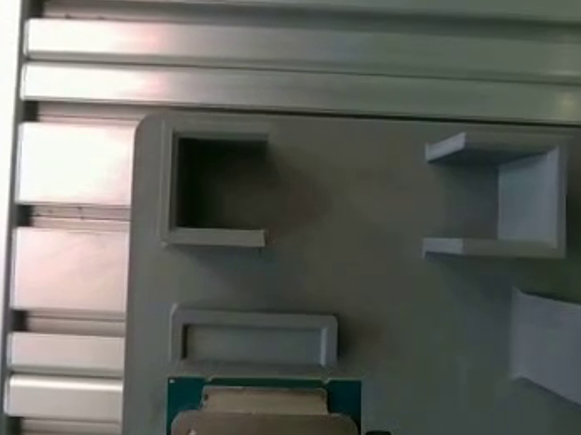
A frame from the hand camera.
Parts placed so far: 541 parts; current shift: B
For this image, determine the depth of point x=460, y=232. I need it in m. 0.253
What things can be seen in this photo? Grey plate with raised brackets, ridged metal surface, green and silver chip
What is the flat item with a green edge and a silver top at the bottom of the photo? A computer processor chip
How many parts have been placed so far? 541 parts have been placed so far.
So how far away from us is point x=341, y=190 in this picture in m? 0.248
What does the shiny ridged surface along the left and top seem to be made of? Metal, probably aluminium
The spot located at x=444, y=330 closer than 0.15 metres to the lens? No.
